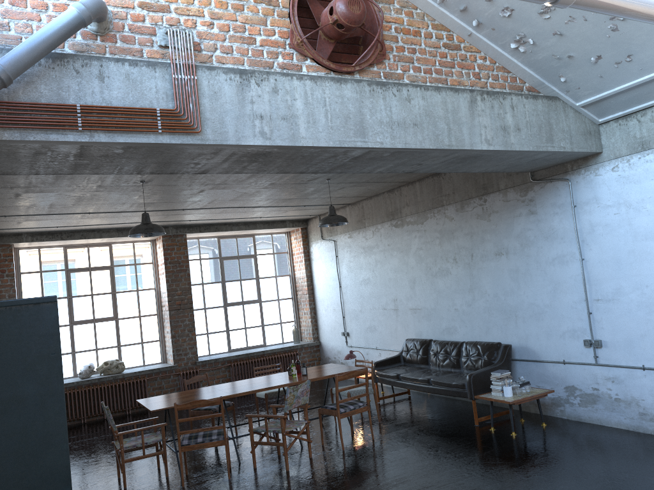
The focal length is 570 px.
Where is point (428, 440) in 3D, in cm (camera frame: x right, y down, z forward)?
(134, 257, 744)

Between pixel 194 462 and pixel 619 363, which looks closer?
pixel 619 363

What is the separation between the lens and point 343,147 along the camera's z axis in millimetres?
5240

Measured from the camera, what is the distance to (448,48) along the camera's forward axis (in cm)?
613

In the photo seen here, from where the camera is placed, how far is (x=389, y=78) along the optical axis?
571cm

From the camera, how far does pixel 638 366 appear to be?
6772mm

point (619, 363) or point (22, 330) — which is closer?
point (22, 330)

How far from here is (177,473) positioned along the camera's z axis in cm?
727

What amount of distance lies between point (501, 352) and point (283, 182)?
13.9ft

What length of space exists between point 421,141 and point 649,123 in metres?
2.87

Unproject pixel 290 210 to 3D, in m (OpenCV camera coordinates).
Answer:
(-0.80, -0.75, 12.41)

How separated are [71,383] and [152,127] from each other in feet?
28.7

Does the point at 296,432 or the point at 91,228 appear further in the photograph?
the point at 91,228

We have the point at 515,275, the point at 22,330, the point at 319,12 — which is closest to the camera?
the point at 22,330

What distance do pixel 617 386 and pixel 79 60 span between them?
688 centimetres

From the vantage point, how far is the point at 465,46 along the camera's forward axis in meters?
6.25

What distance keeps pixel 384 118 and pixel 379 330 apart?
22.6 ft

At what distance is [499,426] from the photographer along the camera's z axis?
7.72 m

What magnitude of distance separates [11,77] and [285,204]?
25.3 ft

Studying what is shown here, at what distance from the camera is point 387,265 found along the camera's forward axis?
443 inches

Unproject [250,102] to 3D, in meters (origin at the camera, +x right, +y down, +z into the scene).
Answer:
(-0.66, -1.22, 4.84)

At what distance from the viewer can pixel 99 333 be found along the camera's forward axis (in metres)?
12.5

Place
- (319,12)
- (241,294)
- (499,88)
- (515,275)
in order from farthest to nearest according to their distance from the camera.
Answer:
(241,294)
(515,275)
(499,88)
(319,12)
